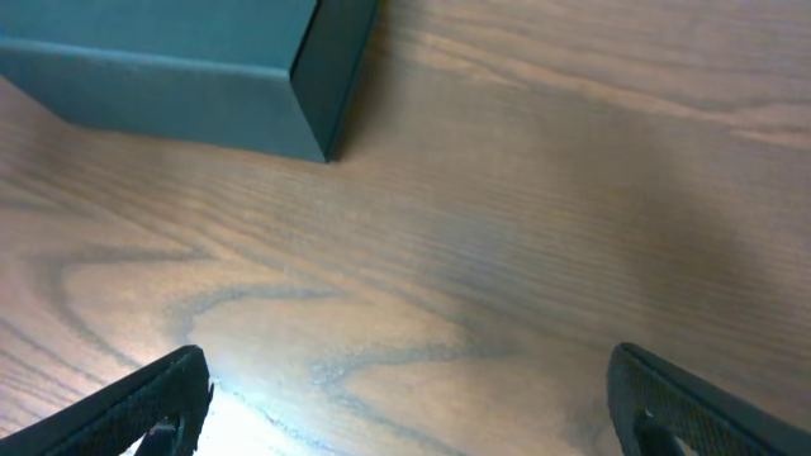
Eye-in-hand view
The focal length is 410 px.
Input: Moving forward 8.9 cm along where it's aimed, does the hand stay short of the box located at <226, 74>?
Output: Yes
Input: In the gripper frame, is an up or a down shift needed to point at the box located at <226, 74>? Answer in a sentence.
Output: For pointing at the box located at <226, 74>, the required vertical shift in the gripper frame is up.
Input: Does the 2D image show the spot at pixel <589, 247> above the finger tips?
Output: Yes.
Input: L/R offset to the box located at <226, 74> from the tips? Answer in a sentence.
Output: The off-center distance of the box located at <226, 74> from the gripper centerline is 8.6 cm left.
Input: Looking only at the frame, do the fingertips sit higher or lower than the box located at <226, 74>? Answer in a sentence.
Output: The fingertips are lower in the frame.
